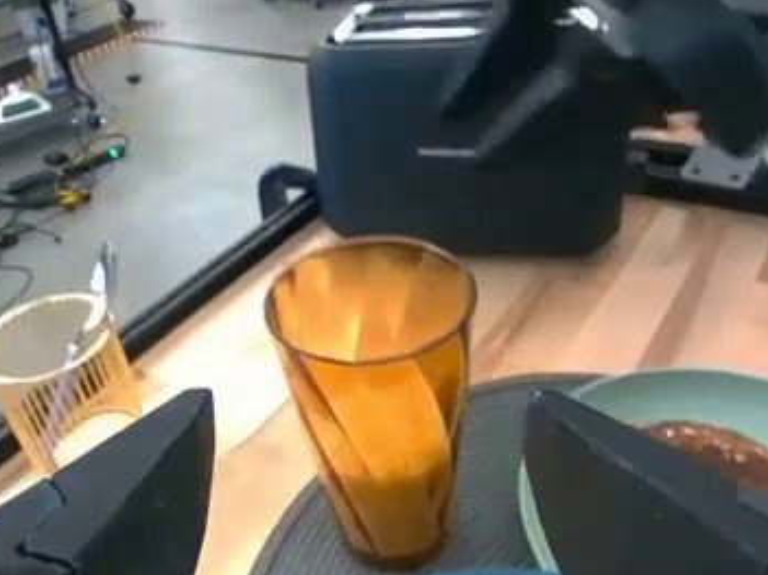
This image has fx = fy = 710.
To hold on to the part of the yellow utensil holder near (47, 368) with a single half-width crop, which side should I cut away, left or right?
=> right
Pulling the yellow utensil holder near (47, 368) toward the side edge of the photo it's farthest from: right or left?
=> right
